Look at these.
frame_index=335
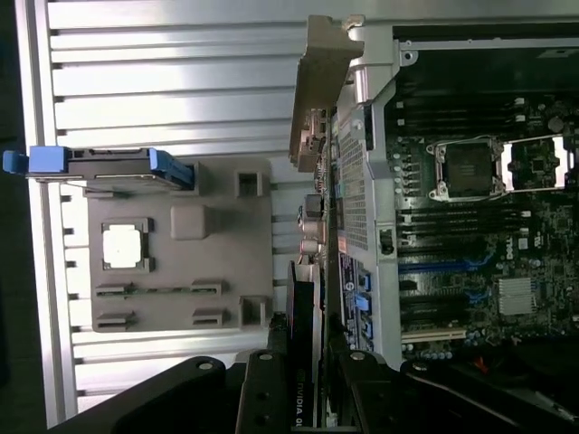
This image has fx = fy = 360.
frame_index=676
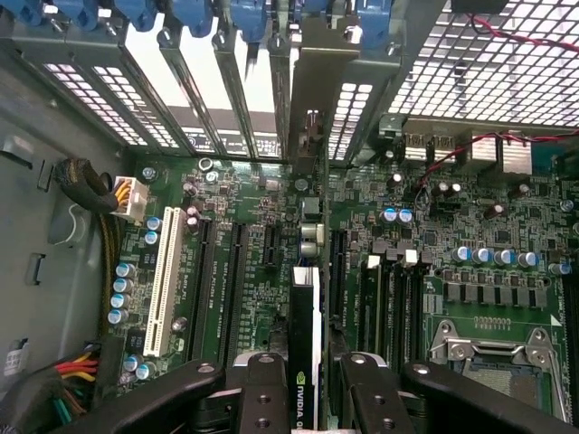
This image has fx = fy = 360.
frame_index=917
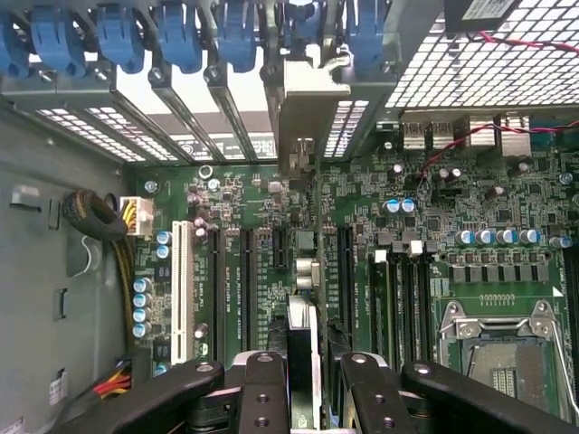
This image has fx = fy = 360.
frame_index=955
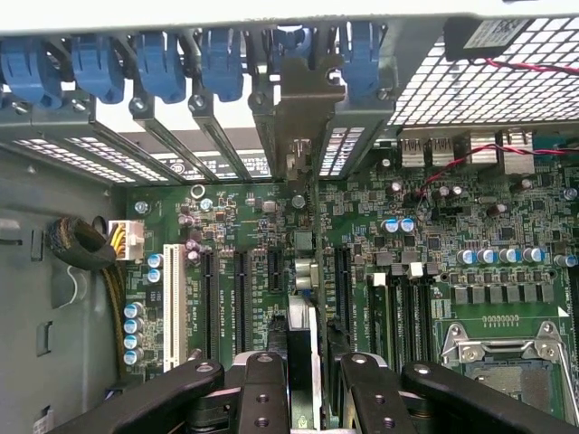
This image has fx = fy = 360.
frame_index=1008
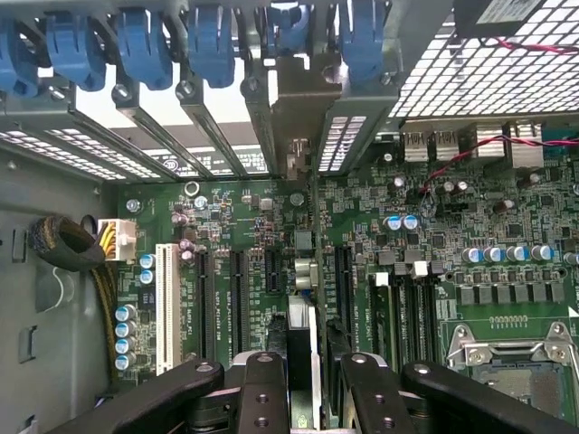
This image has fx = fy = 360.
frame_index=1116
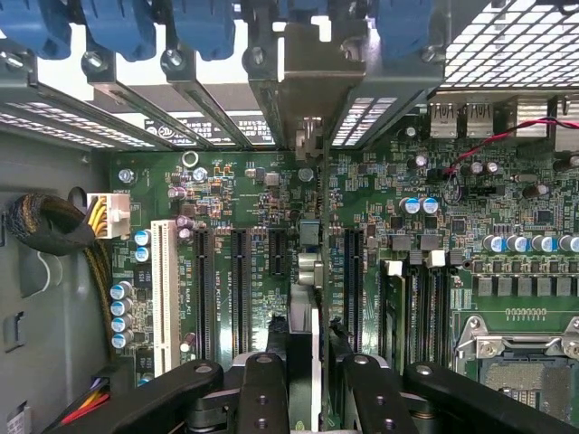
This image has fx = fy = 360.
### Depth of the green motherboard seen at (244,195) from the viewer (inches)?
7.8 in

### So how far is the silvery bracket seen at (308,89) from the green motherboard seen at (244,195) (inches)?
4.2 in

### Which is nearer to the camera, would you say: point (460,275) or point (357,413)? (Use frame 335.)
Point (357,413)

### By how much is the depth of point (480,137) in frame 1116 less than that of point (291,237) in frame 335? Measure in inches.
10.6 in

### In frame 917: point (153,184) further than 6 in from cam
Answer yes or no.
Yes

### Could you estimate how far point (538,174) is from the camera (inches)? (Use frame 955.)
8.8 in

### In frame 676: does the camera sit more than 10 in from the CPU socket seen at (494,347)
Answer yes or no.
No

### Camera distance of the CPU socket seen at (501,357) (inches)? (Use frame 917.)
8.6 in

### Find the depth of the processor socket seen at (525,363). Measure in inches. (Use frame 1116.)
7.6 in

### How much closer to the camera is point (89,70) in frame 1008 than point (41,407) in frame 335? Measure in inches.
47.1 in

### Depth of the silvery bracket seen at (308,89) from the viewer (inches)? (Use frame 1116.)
3.8 in

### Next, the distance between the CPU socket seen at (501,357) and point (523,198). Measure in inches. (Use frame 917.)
4.0 in

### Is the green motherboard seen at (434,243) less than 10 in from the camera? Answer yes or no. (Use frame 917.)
Yes

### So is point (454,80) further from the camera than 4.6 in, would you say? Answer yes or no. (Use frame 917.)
Yes

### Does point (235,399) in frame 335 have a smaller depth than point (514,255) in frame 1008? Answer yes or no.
Yes

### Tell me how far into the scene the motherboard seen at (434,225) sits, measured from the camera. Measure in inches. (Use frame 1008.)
8.4 in

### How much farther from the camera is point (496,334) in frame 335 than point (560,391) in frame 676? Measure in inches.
9.3 in

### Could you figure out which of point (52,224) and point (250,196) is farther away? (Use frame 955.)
Point (250,196)

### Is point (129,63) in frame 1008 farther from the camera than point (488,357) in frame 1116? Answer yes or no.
No

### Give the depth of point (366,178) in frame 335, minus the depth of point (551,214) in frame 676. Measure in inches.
2.7 in

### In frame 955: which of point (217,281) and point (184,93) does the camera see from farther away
Point (217,281)

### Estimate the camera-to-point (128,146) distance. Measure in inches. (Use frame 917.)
7.6 in

